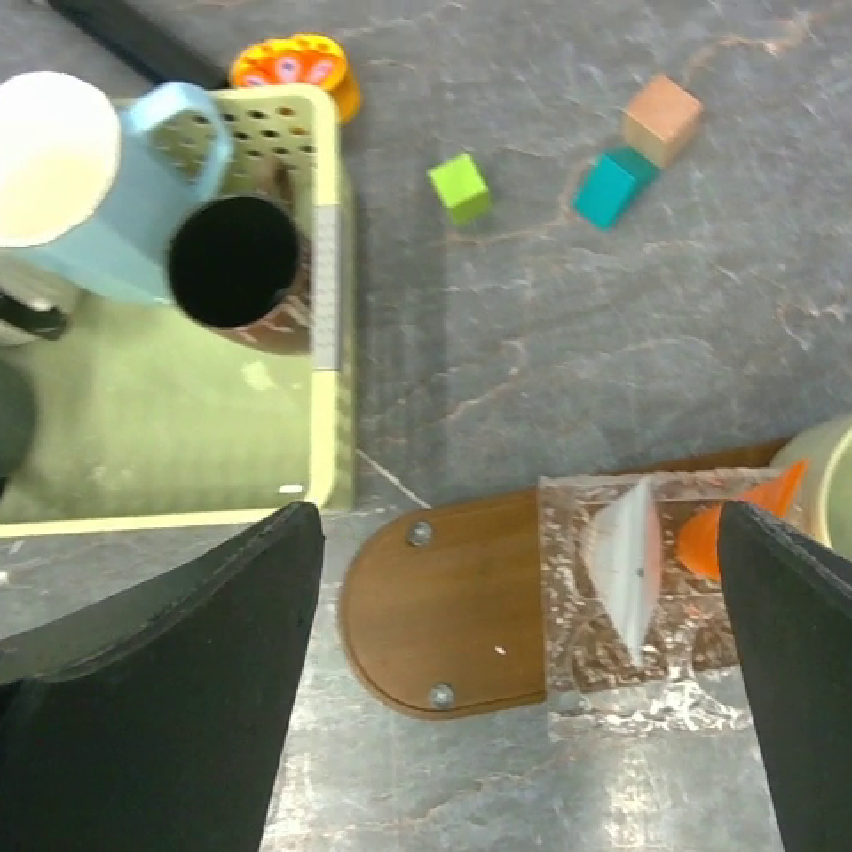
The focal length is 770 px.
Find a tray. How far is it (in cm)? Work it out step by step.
Position in the image: (453, 613)
Endpoints: (435, 510), (447, 719)
Apparent span = sqrt((447 - 435)^2 + (719 - 510)^2) = 209 px
Physical span: about 10.0 cm
Depth = focal length * physical span / apparent span = 770 * 10.0 / 209 = 36.8 cm
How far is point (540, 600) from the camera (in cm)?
37.1
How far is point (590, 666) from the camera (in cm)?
28.6
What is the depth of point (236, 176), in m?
0.421
